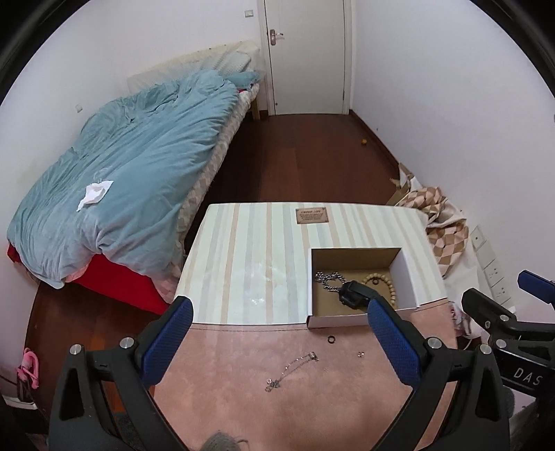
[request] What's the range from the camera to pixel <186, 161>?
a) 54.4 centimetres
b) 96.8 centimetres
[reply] a
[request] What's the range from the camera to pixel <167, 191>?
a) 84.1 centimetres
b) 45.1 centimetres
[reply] b
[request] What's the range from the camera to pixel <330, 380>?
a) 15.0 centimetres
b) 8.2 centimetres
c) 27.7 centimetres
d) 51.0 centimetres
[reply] c
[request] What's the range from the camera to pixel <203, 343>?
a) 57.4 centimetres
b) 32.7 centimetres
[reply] b
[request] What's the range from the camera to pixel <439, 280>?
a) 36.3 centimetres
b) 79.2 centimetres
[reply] a
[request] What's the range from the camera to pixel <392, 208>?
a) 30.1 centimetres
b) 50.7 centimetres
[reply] b
